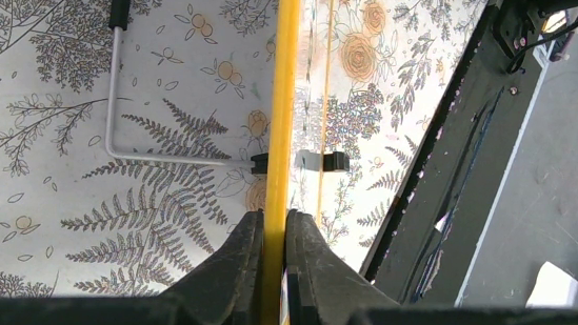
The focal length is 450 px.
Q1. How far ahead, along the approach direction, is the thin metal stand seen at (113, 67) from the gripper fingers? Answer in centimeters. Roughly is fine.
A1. 14

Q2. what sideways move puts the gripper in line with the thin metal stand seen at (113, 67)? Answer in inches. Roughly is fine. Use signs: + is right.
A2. -4

